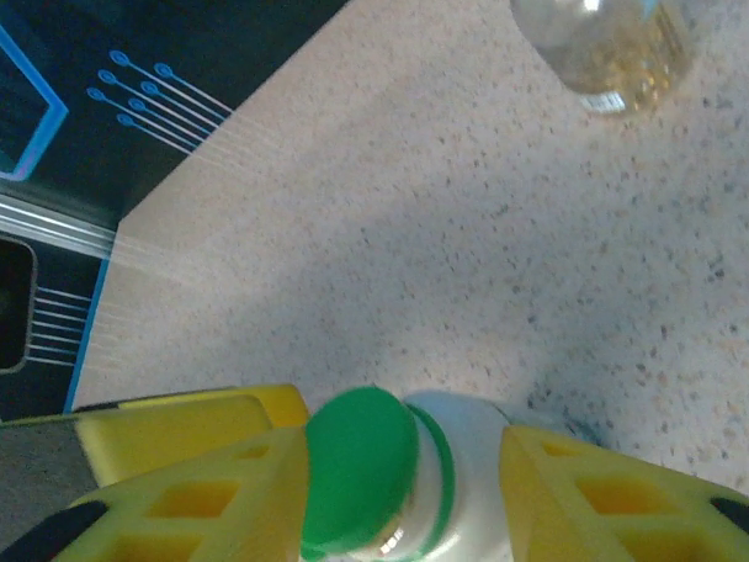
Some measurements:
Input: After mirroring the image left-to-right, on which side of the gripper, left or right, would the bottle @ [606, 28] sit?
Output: left
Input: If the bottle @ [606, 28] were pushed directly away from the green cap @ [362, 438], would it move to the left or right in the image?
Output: right
